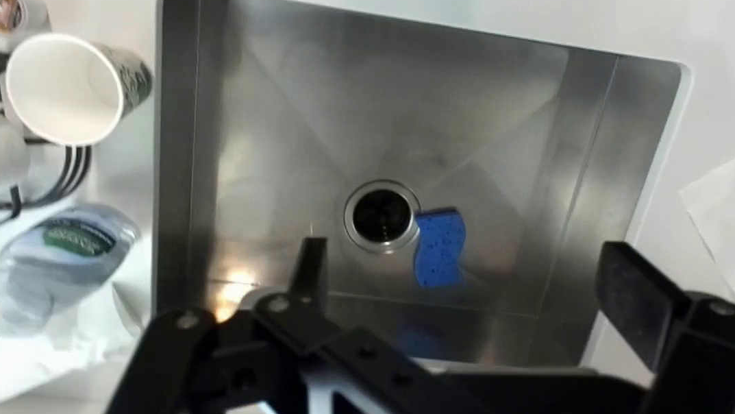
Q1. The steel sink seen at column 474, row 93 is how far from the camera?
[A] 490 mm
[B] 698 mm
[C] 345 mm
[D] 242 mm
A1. [B]

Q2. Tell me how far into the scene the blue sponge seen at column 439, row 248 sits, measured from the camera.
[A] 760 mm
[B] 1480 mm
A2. [A]

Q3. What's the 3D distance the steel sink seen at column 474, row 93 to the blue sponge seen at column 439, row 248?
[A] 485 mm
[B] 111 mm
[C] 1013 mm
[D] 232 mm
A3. [D]

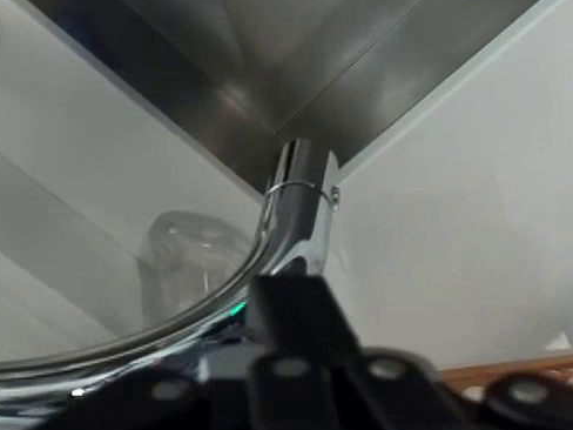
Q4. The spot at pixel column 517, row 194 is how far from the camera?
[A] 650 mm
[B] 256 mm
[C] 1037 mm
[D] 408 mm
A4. [A]

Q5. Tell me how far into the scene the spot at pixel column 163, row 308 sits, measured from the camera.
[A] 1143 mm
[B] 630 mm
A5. [B]

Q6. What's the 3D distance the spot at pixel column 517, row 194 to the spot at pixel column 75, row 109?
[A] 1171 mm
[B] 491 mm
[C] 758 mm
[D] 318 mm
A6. [D]

